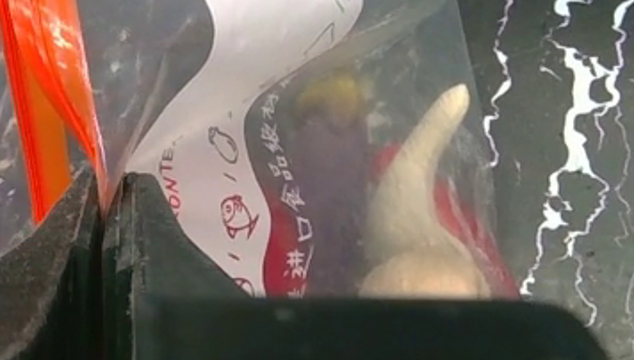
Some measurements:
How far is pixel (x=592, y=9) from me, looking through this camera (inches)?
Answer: 16 inches
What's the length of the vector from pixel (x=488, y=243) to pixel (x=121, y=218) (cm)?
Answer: 28 centimeters
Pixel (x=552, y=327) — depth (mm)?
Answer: 37 millimeters
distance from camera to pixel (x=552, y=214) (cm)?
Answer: 38 centimeters
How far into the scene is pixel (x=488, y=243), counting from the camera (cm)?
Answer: 38 centimeters
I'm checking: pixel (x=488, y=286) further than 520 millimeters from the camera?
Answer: no
